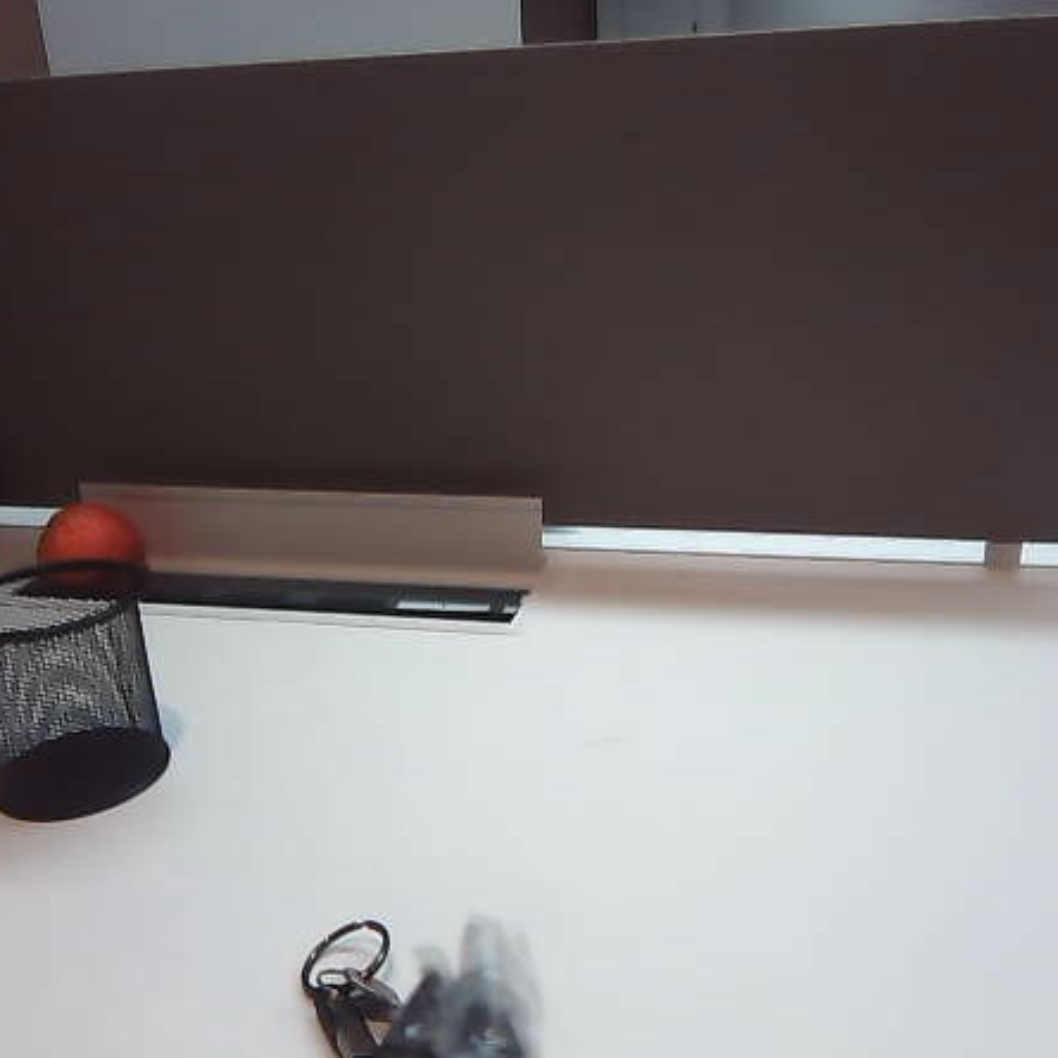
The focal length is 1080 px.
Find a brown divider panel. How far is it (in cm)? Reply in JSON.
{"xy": [569, 286], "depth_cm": 72.8}
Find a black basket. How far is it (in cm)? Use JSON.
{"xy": [58, 695], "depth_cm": 49.8}
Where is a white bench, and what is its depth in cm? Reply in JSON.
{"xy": [854, 809], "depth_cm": 49.5}
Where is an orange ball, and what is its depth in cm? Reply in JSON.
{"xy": [89, 538], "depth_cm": 77.7}
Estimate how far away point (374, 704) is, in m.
0.603
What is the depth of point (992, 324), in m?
0.686
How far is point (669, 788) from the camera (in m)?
0.515
